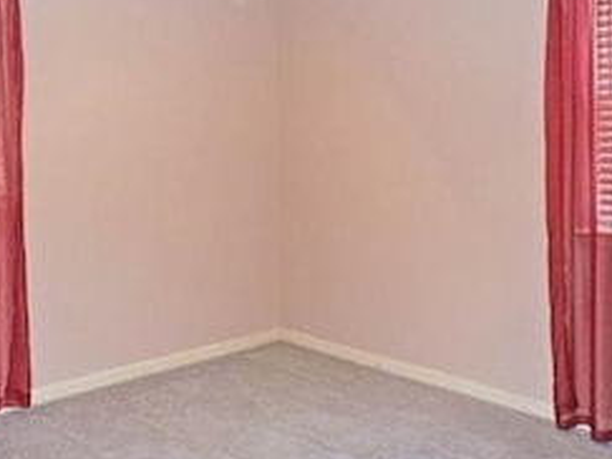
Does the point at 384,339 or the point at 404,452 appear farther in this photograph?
the point at 384,339

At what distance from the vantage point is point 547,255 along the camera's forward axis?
379cm

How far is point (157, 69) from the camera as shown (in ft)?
14.6

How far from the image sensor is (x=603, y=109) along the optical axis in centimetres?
351

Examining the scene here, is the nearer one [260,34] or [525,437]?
[525,437]

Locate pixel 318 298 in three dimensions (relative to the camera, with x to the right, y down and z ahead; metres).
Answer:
(0.06, 0.39, 4.97)

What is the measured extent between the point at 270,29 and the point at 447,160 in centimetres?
145

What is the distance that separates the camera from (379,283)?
4620mm

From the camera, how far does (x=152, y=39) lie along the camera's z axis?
14.6 feet

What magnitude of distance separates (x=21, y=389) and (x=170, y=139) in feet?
4.94

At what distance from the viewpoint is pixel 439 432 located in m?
3.72

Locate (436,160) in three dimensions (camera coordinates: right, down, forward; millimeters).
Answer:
(630, -340, 4273)

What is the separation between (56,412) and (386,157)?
206 cm

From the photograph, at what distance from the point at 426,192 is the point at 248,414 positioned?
140 cm

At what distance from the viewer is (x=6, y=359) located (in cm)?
381

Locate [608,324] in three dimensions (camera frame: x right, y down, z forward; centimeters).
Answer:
(121, 38, 359)

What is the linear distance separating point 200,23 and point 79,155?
1.05 metres

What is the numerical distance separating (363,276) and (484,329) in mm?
791

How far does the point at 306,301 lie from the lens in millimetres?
5054

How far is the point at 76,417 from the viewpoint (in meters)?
3.86

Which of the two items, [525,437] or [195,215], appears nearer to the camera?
[525,437]
